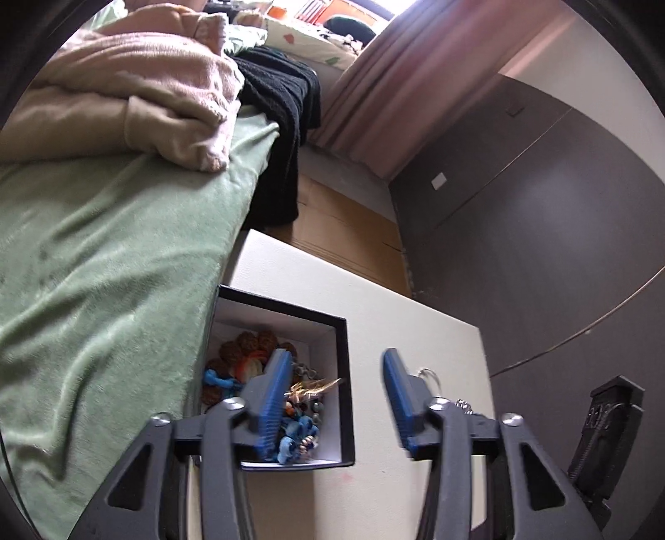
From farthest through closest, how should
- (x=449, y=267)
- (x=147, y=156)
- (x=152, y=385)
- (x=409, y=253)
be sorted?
(x=409, y=253) > (x=449, y=267) > (x=147, y=156) > (x=152, y=385)

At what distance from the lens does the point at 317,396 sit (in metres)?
0.188

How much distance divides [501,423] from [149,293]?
250mm

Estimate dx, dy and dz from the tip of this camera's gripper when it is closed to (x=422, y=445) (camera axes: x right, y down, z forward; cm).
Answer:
(2.8, 1.4, -6.5)

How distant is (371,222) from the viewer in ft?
4.289

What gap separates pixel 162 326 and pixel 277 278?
12.6cm

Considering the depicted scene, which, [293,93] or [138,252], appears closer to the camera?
[138,252]

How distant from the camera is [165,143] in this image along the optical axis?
220mm

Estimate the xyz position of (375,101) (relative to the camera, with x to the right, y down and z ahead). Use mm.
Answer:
(232, -1053, 1142)

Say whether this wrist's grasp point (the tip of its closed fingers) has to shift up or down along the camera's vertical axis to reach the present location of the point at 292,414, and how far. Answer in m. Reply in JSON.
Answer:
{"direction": "down", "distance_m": 0.052}

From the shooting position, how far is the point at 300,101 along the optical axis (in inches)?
23.50

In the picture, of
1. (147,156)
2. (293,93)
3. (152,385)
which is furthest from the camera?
(293,93)

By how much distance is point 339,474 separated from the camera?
186 mm

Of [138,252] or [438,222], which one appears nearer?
[138,252]

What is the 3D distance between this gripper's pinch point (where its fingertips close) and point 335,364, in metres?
0.067

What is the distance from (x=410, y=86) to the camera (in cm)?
104.5

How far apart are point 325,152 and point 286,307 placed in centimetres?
153.0

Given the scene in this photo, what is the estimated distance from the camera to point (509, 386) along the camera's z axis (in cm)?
60.4

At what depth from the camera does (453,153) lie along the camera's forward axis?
1.157m

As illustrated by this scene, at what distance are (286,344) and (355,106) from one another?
4.740 ft

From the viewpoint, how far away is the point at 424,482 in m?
0.221

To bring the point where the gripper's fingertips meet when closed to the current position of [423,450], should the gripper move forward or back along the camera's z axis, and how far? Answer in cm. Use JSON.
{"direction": "back", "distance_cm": 6.5}

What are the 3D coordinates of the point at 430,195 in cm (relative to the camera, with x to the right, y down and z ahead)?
(51.7, -50.6, 124.9)

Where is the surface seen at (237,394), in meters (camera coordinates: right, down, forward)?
(-0.068, 0.074, 0.158)

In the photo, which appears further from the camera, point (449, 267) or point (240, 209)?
point (449, 267)

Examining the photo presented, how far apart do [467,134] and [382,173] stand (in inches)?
24.97

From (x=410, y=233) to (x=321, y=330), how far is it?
1.224 metres
